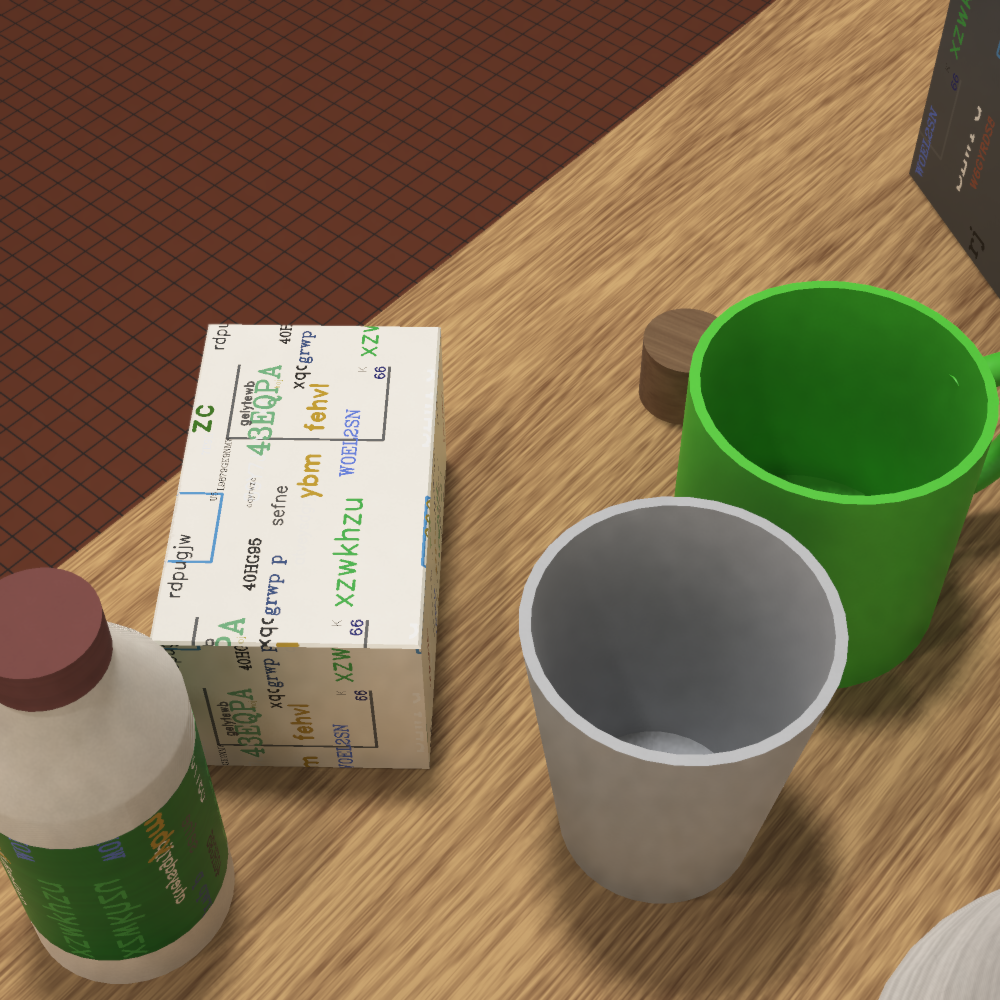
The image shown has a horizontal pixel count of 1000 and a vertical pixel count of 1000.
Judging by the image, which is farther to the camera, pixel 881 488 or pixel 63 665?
pixel 881 488

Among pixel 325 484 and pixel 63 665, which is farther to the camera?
pixel 325 484

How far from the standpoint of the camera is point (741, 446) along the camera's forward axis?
0.538m

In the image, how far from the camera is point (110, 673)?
14.86 inches

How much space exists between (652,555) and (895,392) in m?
0.116

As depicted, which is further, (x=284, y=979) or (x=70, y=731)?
(x=284, y=979)

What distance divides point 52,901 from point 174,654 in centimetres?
7.1

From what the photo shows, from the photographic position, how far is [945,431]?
1.635 ft

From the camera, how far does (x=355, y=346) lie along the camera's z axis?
511 mm

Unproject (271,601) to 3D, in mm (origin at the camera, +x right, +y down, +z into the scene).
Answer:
(-62, 27, 449)

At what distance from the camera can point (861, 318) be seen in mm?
497

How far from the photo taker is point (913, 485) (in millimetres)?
527

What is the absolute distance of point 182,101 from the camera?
1983 mm

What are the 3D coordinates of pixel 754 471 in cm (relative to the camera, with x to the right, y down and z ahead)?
(6.8, -0.8, 44.5)

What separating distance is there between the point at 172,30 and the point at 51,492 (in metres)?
0.747

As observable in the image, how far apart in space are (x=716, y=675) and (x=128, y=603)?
0.619 ft

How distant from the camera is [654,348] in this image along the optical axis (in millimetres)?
562
